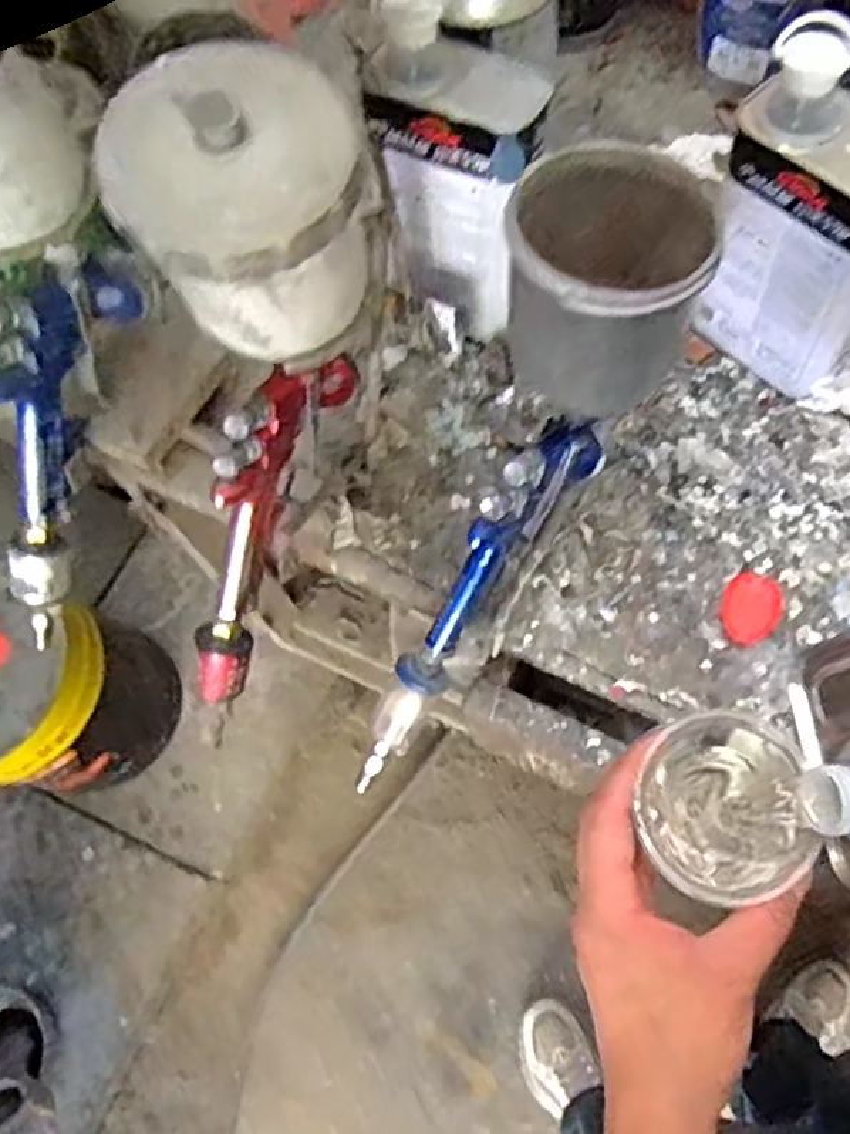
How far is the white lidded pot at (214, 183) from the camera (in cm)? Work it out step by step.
Edges: (242, 40), (244, 357)
True span ≈ 13.9 cm
Span in pixels = sqrt((244 - 242)^2 + (357 - 40)^2) = 317 px
Focal length ≈ 850 px
Distance from the camera = focal length * true span / span in pixels = 850 * 13.9 / 317 = 37.3 cm
